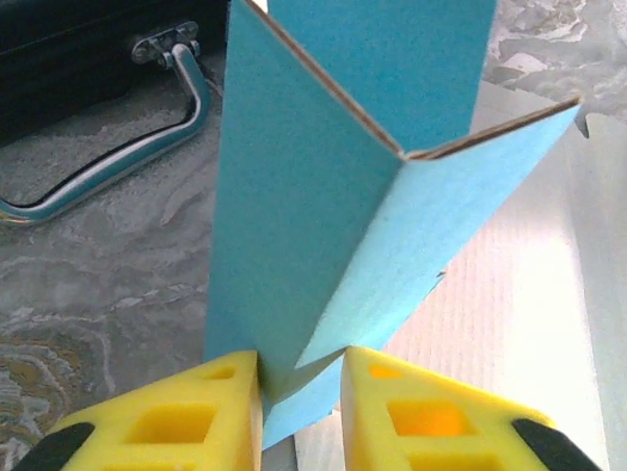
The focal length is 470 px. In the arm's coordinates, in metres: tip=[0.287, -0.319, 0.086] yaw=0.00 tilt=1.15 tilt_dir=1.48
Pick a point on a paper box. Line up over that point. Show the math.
Paper box: at (311, 187)
Going straight down, the gripper lands at: (299, 375)
Offset right in the picture ~ -0.007 m (measured parallel to the ground, though from here the point appears right of the landing spot)
Offset up in the picture ~ 0.008 m
Picture right, in the arm's axes = (cos(yaw), sin(yaw)) = (cos(0.00), sin(0.00)) = (1.000, 0.000)
Picture up, in the arm's axes = (-sin(yaw), cos(yaw)) = (0.000, 1.000)
Move = offset right * picture right + offset up * picture up = -0.007 * (1.000, 0.000) + 0.008 * (0.000, 1.000) = (-0.007, 0.008) m
New position = tip + move = (0.287, -0.319) + (-0.007, 0.008) = (0.280, -0.311) m
Distance to move = sqrt((-0.007)**2 + 0.008**2) = 0.011 m
Lined up already (within 0.02 m)? 0.011 < 0.02, so yes
